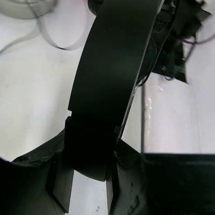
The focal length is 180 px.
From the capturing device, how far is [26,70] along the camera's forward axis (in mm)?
354

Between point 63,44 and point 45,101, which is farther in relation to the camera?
point 63,44

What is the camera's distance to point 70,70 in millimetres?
387

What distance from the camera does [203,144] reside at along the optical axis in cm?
43.4

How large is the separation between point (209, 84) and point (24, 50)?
49.7 cm

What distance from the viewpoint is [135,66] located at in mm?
67

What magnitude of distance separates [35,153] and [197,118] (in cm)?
45.7

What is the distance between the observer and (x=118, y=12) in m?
0.071

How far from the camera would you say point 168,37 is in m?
0.437

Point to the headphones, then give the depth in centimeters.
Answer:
(111, 67), 6.9 centimeters

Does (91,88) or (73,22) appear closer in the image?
(91,88)

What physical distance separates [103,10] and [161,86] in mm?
401

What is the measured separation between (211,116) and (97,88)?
1.608ft

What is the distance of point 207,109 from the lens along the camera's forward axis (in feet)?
1.569

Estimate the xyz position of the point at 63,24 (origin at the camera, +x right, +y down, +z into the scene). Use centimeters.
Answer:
(-10.7, -20.5, 42.6)

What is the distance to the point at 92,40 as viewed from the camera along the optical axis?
71 millimetres

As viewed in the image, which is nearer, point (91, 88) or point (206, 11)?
point (91, 88)

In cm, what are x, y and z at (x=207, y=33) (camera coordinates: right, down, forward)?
(33.0, -24.5, 59.7)
